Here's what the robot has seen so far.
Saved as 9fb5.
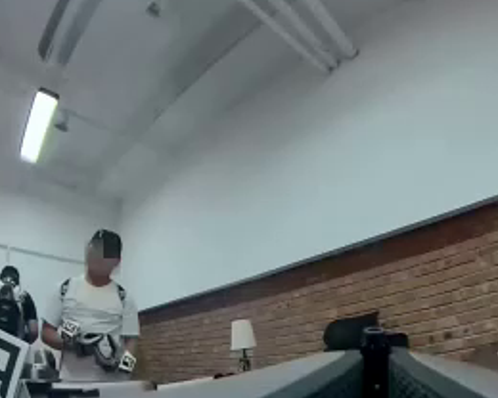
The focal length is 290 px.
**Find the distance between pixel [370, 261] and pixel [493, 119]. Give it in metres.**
about 1.05 m

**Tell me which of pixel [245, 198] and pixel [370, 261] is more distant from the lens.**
pixel [245, 198]

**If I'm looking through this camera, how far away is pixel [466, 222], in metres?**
about 1.15 m

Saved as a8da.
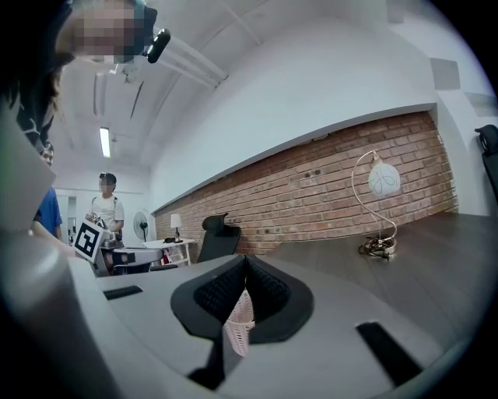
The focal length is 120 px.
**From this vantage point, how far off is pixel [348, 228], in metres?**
about 0.59 m

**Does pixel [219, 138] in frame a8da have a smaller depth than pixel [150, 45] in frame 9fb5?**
yes

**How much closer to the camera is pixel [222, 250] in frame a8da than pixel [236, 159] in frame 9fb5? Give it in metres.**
1.71 m

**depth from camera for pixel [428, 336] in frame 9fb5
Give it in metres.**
about 1.14 m

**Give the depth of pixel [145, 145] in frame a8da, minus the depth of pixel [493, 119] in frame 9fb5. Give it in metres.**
1.43 m

